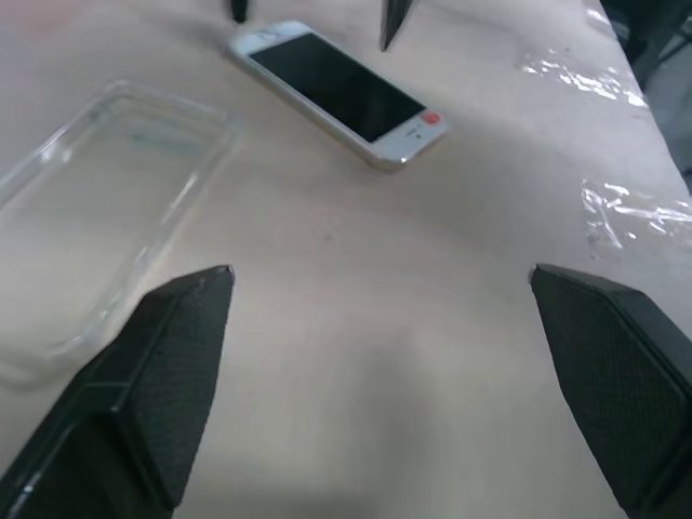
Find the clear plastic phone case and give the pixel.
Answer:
(103, 205)

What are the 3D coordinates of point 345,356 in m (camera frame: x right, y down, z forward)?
(0.000, 0.030, 0.134)

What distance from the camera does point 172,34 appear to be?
226 millimetres

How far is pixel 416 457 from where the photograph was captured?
121 millimetres

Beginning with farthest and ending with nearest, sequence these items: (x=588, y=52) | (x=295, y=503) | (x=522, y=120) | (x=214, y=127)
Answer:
(x=588, y=52), (x=522, y=120), (x=214, y=127), (x=295, y=503)

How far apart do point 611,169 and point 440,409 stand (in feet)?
0.61

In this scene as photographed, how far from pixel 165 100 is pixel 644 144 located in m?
0.28

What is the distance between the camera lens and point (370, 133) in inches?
8.01

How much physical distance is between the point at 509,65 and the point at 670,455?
0.28 meters

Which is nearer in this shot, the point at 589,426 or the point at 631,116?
the point at 589,426

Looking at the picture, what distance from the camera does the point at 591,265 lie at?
187mm

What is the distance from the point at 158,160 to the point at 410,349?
0.12m

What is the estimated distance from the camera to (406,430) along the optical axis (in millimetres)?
124

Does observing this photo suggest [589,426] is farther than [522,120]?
No

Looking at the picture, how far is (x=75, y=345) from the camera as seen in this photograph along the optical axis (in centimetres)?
12.0

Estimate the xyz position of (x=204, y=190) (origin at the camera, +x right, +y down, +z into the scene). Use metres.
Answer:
(-0.055, -0.027, 0.166)

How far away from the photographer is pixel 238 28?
24.2 centimetres

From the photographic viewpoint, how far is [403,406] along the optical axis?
5.05 inches
